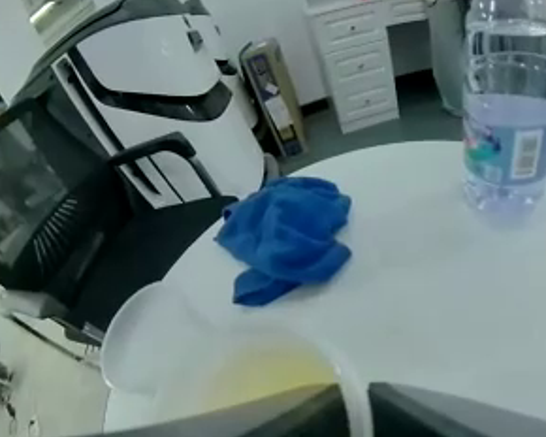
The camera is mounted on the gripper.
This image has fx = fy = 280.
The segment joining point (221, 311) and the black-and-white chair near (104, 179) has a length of 881 mm.
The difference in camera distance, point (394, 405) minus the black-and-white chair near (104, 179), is -855 mm.
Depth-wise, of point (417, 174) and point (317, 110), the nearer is point (417, 174).
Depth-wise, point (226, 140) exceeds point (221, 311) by 819 mm.
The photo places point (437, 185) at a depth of 232 mm.
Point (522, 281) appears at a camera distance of 134 mm.
